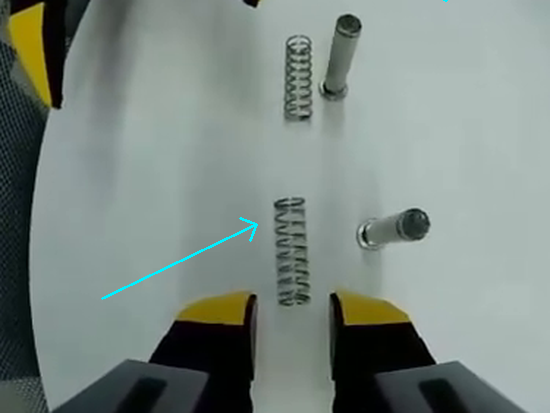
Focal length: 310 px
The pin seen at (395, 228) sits 11 cm from the camera.
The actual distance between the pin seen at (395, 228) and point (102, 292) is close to 16 cm.
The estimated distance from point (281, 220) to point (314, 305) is 5 cm.
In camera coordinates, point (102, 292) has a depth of 16 cm.
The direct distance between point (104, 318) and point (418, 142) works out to 21 cm.
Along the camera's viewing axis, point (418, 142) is 16 cm out.
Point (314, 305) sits 15 cm from the camera.
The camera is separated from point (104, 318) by 15 cm.
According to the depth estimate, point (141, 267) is 16 cm from the camera.
